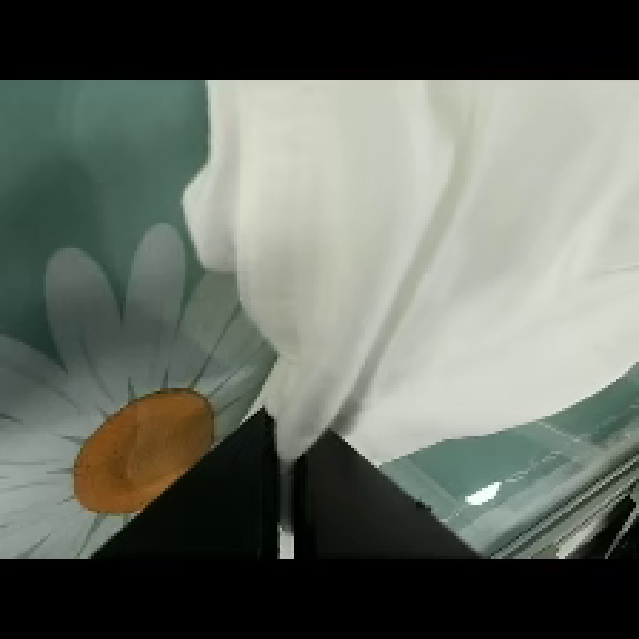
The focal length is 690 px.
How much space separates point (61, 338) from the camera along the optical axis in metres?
0.132

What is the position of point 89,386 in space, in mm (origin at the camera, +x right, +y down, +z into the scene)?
(-43, 12, 142)

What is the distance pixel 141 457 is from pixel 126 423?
0.012 metres

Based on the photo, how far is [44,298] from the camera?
0.125 m

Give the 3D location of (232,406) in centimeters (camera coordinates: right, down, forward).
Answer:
(-1.6, 1.9, 17.1)

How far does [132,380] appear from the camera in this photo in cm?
14.8

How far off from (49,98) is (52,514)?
0.299ft

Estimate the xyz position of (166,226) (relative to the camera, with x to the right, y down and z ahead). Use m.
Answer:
(-0.025, -0.020, 0.133)

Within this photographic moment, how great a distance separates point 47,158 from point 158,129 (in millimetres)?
20

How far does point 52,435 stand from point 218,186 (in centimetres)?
6.1

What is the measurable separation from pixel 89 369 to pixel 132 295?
0.018 m

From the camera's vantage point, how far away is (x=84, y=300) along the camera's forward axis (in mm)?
130

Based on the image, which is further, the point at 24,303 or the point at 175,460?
the point at 175,460

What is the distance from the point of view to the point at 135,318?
140 millimetres

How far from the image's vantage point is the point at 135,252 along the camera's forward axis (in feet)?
0.432

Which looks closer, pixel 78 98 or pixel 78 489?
pixel 78 98

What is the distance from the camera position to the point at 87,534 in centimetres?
16.3

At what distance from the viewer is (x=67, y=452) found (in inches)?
5.77

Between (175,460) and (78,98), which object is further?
(175,460)

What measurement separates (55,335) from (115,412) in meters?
0.026

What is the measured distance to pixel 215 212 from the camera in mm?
136
